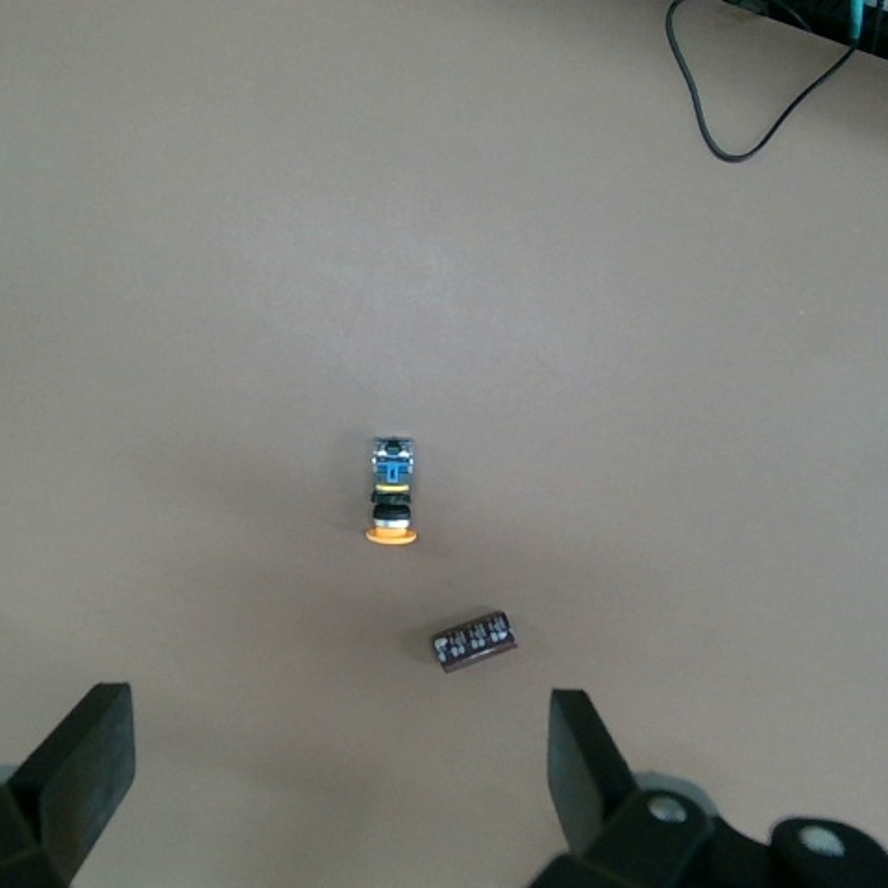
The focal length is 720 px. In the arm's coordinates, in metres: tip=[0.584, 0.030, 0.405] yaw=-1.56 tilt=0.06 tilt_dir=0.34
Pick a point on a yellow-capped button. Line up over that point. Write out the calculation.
Yellow-capped button: pixel (391, 496)
Spot straight below the gripper: (385, 495)
Gap right in the picture ~ 0.005 m
Gap up in the picture ~ -0.001 m
Picture right, in the arm's axes = (cos(yaw), sin(yaw)) = (cos(-1.56), sin(-1.56)) = (0.011, -1.000)
Picture up, in the arm's axes = (-sin(yaw), cos(yaw)) = (1.000, 0.011)
Move = gap right * picture right + gap up * picture up = 0.005 * (0.011, -1.000) + (-0.001) * (1.000, 0.011) = (-0.001, -0.005) m
Goal = tip + move = (0.584, 0.030) + (-0.001, -0.005) = (0.583, 0.025) m
Length of the move = sqrt((-0.001)**2 + (-0.005)**2) = 0.005 m
Lined up to begin with (within 0.02 m)? 0.005 < 0.02, so yes
